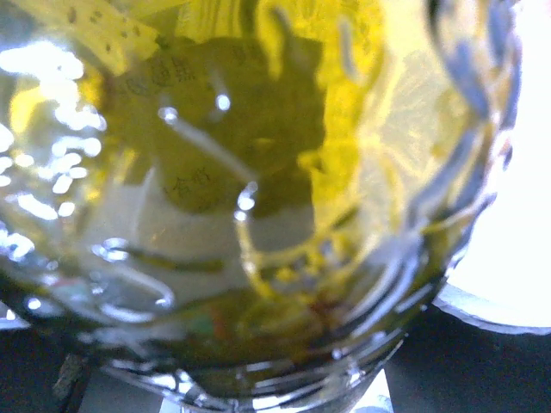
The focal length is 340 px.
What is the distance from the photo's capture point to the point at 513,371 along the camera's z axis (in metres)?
0.030

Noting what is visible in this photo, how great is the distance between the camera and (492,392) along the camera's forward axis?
0.029 meters
